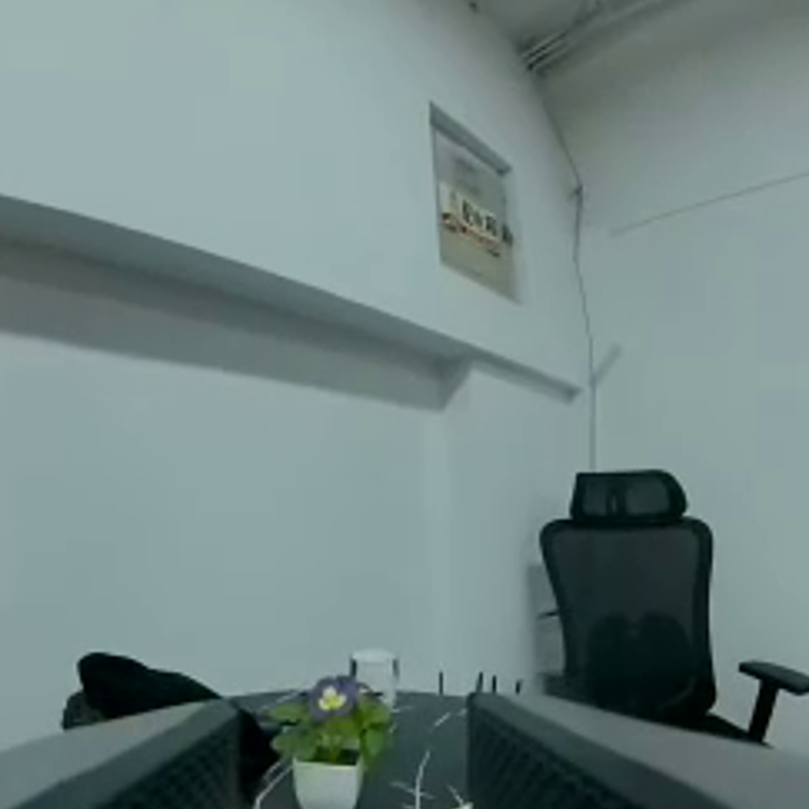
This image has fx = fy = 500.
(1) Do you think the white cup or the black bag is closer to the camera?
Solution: The black bag
